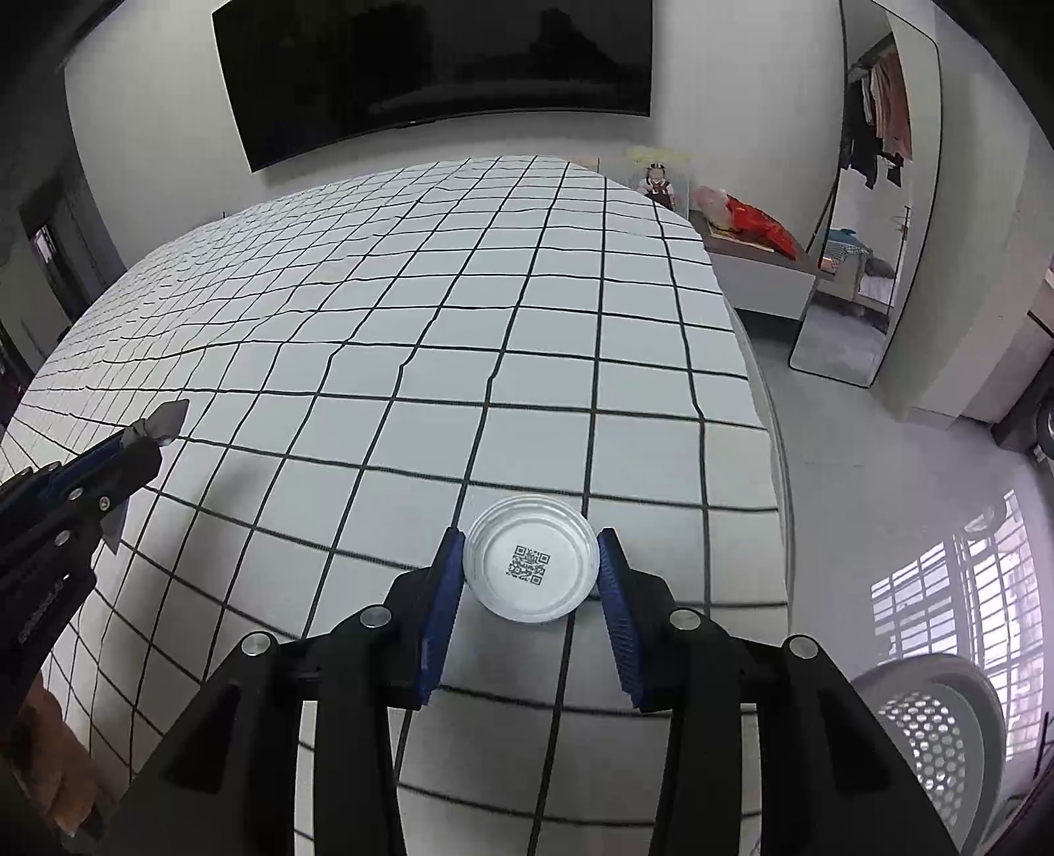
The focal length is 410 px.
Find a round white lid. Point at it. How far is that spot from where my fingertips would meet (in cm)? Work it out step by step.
Where the fingertips would meet: pixel (532, 560), depth ≈ 12.9 cm
Round white lid: pixel (532, 554), depth ≈ 12.2 cm
Ahead = object depth − fingertip depth = 12.2 − 12.9 = -0.7 cm
Right of the fingertips ≈ 0.0 cm
Down from the fingertips ≈ -0.4 cm
Straight-line distance = √(ahead² + right² + down²) = √((-0.7)² + 0.0² + (-0.4)²) = 0.8 cm
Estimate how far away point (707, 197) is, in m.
0.98
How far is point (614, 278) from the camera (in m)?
0.23
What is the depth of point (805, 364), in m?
1.17
